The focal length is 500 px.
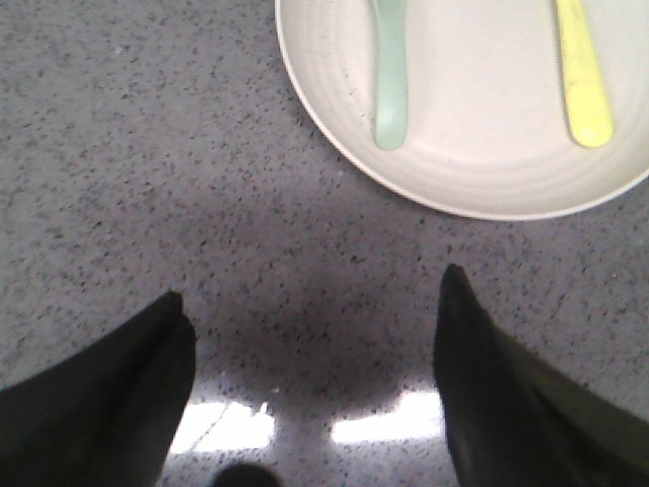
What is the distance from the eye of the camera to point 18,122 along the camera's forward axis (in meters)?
0.27

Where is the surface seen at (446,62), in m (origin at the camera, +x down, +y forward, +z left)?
(-0.090, 0.283, -0.069)

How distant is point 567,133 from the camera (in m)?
0.27

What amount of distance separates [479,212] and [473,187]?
0.091 ft

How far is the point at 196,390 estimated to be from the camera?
0.783 feet

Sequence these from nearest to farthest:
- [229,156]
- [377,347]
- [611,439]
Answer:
[611,439]
[377,347]
[229,156]

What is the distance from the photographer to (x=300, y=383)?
0.24 meters

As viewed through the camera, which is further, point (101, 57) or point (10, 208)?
point (101, 57)

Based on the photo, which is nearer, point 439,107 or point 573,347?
point 573,347

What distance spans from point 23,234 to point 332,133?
0.17m

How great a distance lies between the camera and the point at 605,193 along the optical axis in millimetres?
238

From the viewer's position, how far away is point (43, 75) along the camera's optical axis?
0.28 metres

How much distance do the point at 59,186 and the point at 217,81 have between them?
100 millimetres

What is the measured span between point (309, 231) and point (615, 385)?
6.59 inches

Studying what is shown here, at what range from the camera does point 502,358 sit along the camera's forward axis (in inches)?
3.37

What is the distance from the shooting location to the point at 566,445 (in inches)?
2.72

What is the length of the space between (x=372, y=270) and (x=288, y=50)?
0.12 metres

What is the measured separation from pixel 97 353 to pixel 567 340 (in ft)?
0.76

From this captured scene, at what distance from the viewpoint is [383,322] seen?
9.78 inches

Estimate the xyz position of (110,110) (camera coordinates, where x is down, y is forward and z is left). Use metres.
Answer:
(-0.060, 0.272, 0.117)

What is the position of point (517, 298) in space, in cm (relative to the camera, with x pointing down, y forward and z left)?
(3.9, 25.3, -9.7)

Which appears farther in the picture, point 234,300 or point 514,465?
point 234,300

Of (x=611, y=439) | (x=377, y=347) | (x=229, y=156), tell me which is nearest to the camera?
(x=611, y=439)
